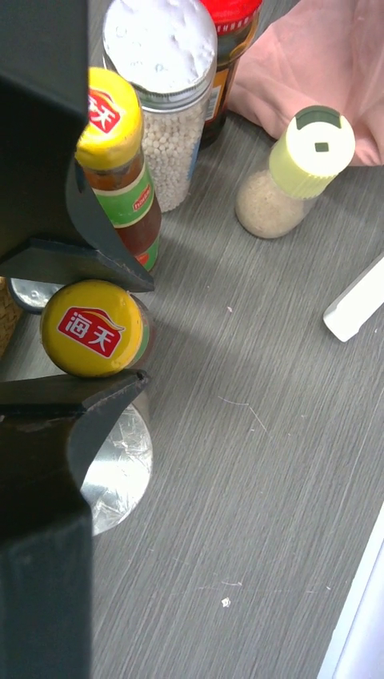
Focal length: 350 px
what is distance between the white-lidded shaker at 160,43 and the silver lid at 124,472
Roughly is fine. From the white-lidded shaker at 160,43 to the silver lid at 124,472 it is 0.20 metres.
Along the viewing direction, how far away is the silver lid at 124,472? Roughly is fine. In this image, the depth of the silver lid at 124,472 is roughly 0.15 metres.
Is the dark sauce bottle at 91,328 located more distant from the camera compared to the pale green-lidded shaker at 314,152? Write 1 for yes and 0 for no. 0
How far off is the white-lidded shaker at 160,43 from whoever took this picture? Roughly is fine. The z-distance from the camera to the white-lidded shaker at 160,43 is 0.17 metres.
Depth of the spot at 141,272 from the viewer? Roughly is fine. In this image, the depth of the spot at 141,272 is roughly 0.13 metres.
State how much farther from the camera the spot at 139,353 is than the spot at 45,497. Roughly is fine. How much farther the spot at 139,353 is than the spot at 45,497 from the camera: 0.08 metres.
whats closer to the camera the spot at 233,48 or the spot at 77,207 Looking at the spot at 233,48 and the spot at 77,207, what sits nearer the lens is the spot at 77,207.
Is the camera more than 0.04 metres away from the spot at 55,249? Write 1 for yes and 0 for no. 1
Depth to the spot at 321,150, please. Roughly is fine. In camera coordinates, the spot at 321,150 has a depth of 0.22 metres.
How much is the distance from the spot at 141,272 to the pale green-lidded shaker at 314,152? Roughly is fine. In the real scene, the spot at 141,272 and the pale green-lidded shaker at 314,152 are separated by 0.16 metres, point to point.
